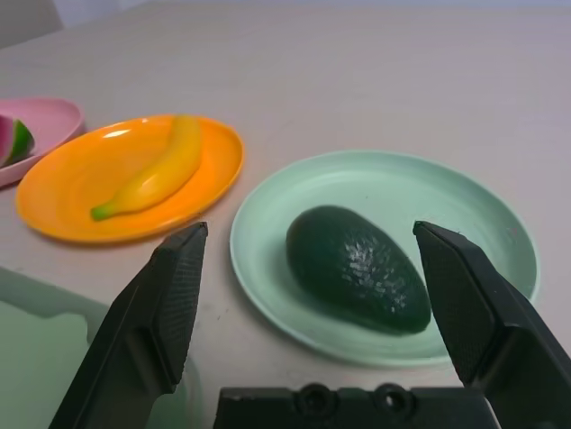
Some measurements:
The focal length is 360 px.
I'd like the distance from the camera to the spot at (421, 344). Report lengths in centimeters. Reply in plain English.
=> The spot at (421, 344) sits about 17.6 cm away.
How far away from the viewer does the dark avocado at (358, 268) sit? Report lengths in centimeters. Reply in plain English.
=> 17.3 cm.
I'd like the distance from the camera to the spot at (231, 335). Report lengths in centimeters. Reply in plain English.
=> The spot at (231, 335) sits about 19.6 cm away.
For the spot at (53, 214) and the spot at (454, 60), whose distance to the camera is larger? Reply in plain English.
=> The spot at (454, 60) is farther.
Is the spot at (21, 363) or is the spot at (521, 215) the farther one from the camera? Reply in plain English.
=> Looks like the spot at (521, 215).
Looking at this photo, what's the depth of the spot at (114, 276)? Report lengths in centimeters. Reply in plain English.
=> 23.6 cm from the camera.
